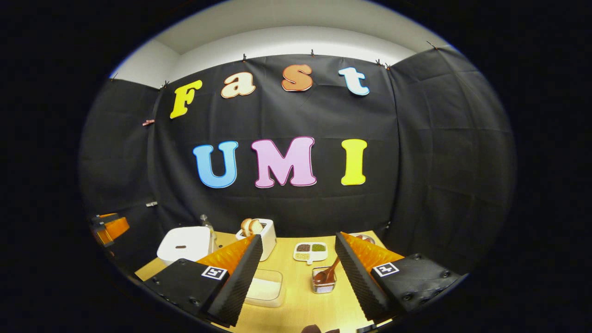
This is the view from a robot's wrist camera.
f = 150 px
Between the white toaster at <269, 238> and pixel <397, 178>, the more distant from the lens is pixel <397, 178>.
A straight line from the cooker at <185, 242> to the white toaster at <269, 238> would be 40.2 centimeters long.
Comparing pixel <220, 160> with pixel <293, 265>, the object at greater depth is pixel <220, 160>.
